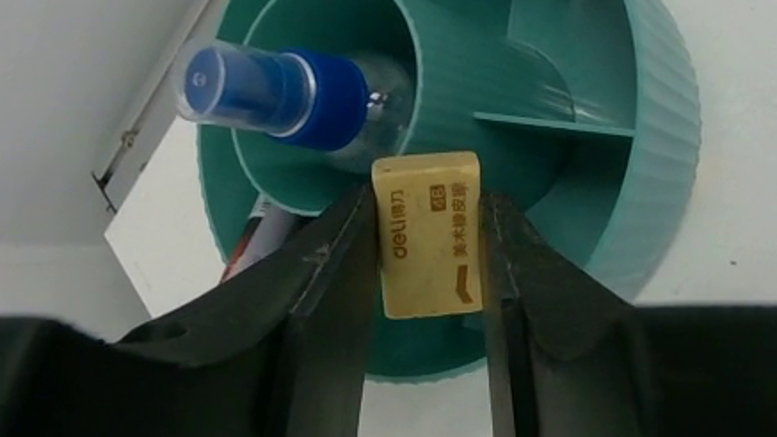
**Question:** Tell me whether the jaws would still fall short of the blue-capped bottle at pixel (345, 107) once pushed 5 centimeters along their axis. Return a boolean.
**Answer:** false

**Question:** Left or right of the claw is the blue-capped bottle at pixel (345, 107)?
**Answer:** left

